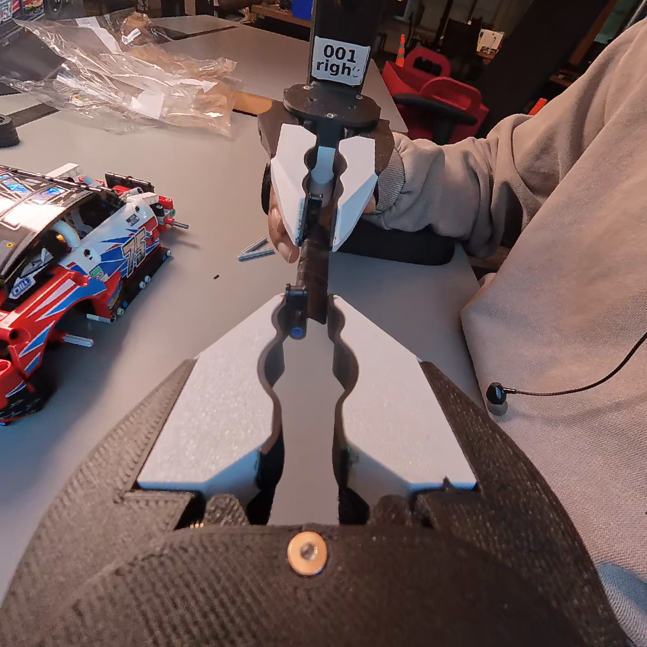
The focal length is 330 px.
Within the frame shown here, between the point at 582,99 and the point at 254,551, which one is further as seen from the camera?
the point at 582,99

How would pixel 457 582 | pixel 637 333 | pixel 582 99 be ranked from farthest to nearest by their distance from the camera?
pixel 582 99 → pixel 637 333 → pixel 457 582

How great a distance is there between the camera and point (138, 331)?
8.92 inches

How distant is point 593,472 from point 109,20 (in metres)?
0.842

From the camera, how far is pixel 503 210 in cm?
38.7

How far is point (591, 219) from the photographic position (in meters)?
0.239

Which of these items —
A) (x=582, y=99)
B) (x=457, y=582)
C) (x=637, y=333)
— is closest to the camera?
(x=457, y=582)

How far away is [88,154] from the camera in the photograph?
390mm

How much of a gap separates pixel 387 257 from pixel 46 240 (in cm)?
29.5

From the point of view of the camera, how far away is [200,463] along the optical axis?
65mm

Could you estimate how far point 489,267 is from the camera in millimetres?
428

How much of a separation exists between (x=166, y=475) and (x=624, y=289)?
25.8 centimetres

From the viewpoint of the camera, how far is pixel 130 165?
1.290 feet

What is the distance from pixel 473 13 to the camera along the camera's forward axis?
4868 mm

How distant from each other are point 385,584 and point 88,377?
0.213 meters

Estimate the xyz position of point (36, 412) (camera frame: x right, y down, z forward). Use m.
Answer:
(-0.159, 0.049, 0.173)

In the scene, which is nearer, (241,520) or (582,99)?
(241,520)

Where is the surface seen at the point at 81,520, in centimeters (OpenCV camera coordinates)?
(-4.3, 3.5, 5.5)

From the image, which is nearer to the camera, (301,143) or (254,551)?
(254,551)

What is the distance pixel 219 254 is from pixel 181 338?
0.362ft

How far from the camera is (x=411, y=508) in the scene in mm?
63

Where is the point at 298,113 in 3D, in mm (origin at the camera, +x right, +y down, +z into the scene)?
(-19, -148, 234)
